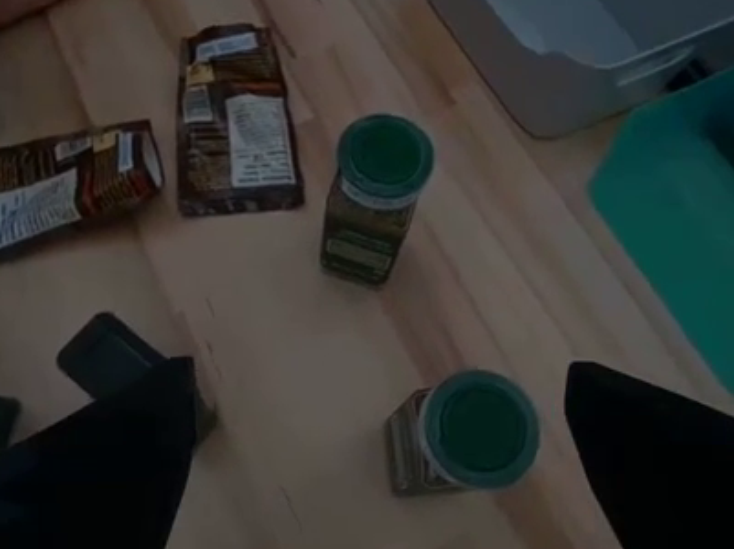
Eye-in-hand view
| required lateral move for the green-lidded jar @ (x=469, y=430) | right |
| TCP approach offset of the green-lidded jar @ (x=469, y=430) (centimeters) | 9.5 |
